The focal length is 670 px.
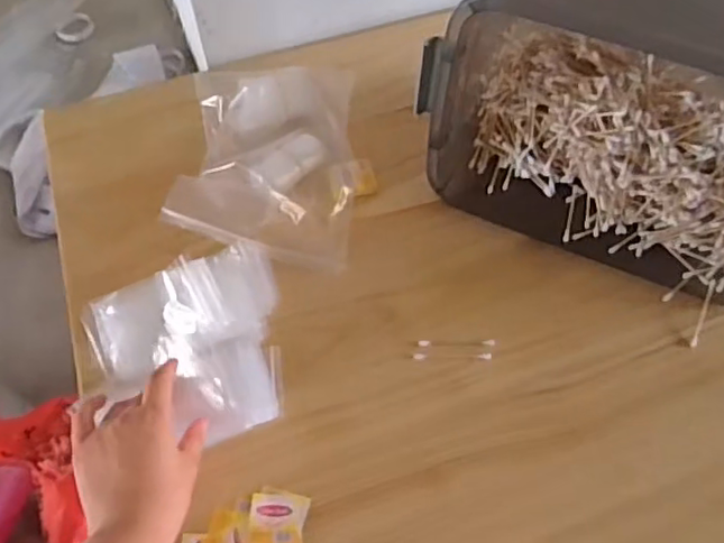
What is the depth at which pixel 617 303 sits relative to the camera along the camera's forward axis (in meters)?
0.648

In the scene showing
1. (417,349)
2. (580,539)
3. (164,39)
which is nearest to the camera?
(580,539)

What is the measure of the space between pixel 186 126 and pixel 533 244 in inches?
15.85

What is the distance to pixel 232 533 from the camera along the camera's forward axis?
1.860 feet

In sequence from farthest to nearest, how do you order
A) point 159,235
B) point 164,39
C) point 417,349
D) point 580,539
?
point 164,39 → point 159,235 → point 417,349 → point 580,539

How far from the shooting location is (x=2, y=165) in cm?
139.2

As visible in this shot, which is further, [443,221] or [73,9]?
[73,9]

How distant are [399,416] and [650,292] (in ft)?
0.919

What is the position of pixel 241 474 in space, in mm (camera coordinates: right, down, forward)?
(-101, 172, 588)

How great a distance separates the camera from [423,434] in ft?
1.994

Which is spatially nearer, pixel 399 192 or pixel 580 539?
pixel 580 539

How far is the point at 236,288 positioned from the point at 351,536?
246 millimetres

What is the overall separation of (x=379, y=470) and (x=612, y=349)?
244mm

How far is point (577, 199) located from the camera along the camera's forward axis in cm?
70.1

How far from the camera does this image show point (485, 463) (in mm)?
590

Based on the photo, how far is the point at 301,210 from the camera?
0.692 m

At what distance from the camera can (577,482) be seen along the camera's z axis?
1.862 ft

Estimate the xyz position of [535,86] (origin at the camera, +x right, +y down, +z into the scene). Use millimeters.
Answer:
(183, -194, 687)

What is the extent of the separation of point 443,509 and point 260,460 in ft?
0.530

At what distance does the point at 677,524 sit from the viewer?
0.556 metres

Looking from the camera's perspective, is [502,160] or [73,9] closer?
[502,160]

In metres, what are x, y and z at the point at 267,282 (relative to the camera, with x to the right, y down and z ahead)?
(-0.091, 0.009, 0.663)

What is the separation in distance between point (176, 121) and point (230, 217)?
137 millimetres
